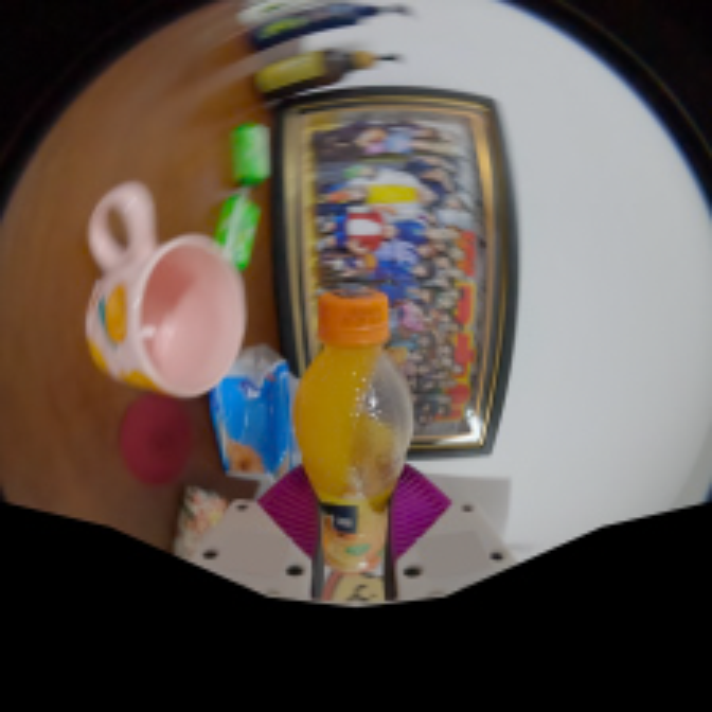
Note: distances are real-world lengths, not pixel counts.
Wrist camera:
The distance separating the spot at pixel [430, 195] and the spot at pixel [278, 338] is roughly 0.311 m.
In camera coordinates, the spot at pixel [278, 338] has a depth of 0.419 m.
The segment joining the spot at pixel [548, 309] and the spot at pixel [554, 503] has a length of 0.520 m.
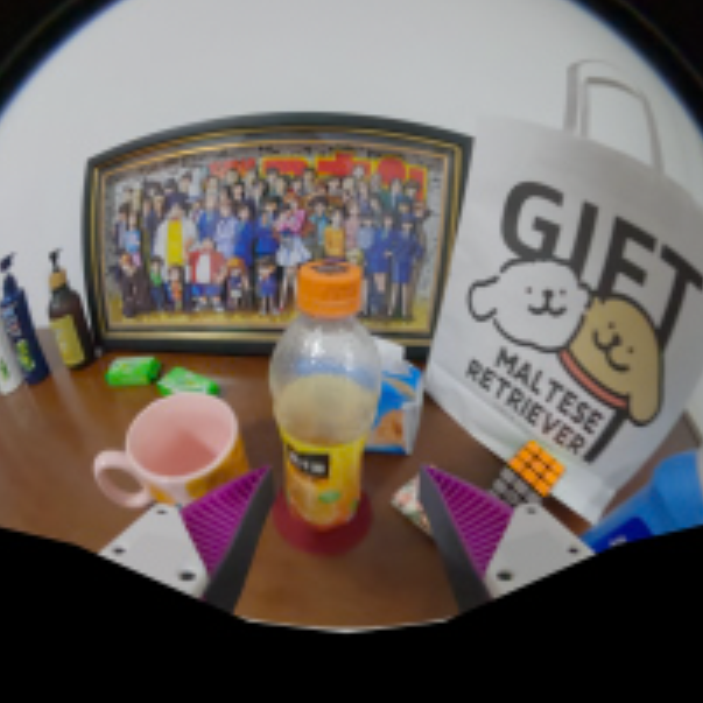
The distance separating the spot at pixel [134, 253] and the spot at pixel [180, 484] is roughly 0.391 m.
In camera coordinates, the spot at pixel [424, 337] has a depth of 0.468 m.
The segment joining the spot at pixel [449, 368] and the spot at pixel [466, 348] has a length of 0.041 m.
